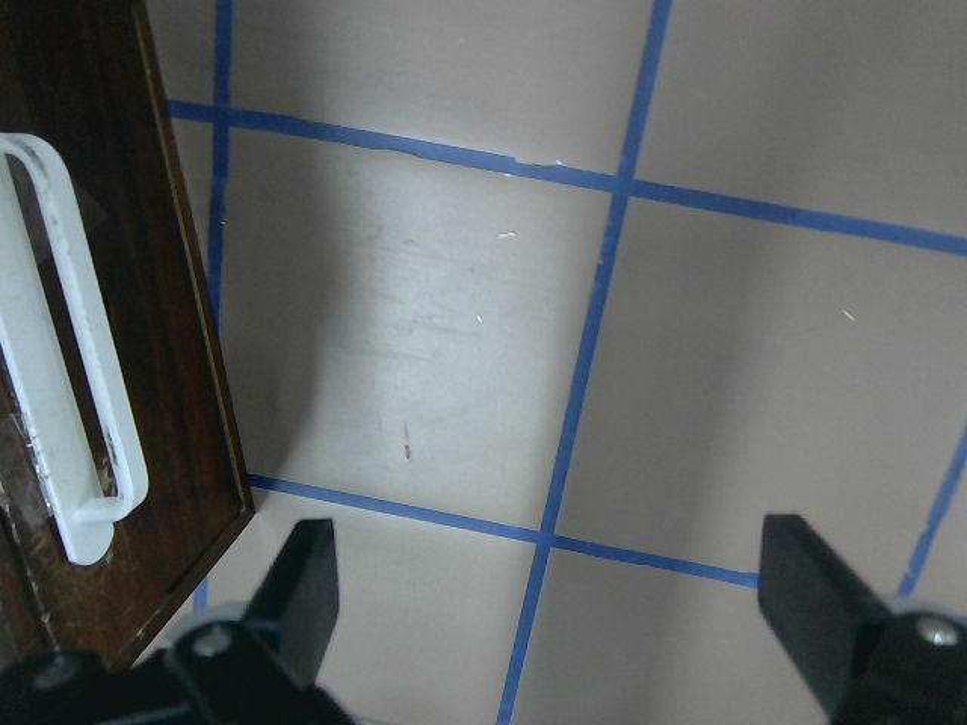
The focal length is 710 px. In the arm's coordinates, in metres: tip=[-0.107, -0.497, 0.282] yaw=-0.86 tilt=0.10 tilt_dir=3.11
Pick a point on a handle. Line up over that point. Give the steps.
Handle: pixel (85, 514)
Spot straight below the gripper: (556, 295)
Error right in the picture ≈ -0.204 m
Error up in the picture ≈ -0.067 m
Picture right, in the arm's axes = (cos(yaw), sin(yaw)) = (cos(-0.86), sin(-0.86)) = (0.652, -0.758)
Picture up, in the arm's axes = (-sin(yaw), cos(yaw)) = (0.758, 0.652)
Move = error right * picture right + error up * picture up = -0.204 * (0.652, -0.758) + (-0.067) * (0.758, 0.652) = (-0.184, 0.111) m
Target = tip + move = (-0.107, -0.497) + (-0.184, 0.111) = (-0.291, -0.386) m
Distance to move = sqrt((-0.184)^2 + 0.111^2) = 0.215 m
Lined up before the move (within 0.02 m)? 0.215 >= 0.02, so no
